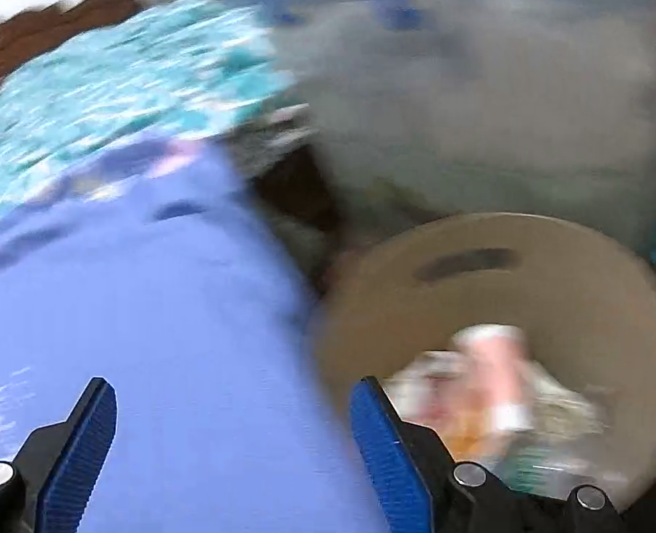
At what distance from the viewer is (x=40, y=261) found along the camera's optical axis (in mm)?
411

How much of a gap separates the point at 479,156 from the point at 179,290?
0.789ft

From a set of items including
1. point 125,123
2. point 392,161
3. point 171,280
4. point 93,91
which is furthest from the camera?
point 93,91

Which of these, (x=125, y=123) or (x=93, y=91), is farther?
(x=93, y=91)

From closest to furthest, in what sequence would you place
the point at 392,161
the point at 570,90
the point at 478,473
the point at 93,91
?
the point at 478,473
the point at 570,90
the point at 392,161
the point at 93,91

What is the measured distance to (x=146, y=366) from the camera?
0.812 ft

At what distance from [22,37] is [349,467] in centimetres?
241.3

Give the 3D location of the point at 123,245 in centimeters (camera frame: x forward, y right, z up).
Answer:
(36.7, -18.0, 2.0)

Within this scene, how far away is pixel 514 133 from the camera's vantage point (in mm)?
279

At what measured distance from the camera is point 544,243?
0.287m

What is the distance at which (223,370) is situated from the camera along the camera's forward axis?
0.229 meters

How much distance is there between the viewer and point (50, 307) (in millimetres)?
333

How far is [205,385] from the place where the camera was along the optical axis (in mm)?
225

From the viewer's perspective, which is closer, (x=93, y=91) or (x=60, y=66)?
(x=93, y=91)

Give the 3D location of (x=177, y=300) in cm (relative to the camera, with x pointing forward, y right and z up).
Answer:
(28.7, -10.0, -2.3)

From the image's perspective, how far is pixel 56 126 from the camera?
1101 mm

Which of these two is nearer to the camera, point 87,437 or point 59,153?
point 87,437

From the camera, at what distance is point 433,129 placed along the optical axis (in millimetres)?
339

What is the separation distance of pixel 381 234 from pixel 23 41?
2164 mm

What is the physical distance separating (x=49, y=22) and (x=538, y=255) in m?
2.390

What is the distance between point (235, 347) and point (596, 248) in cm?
23.6

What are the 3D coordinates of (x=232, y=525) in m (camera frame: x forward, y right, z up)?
(0.162, -0.036, -0.109)
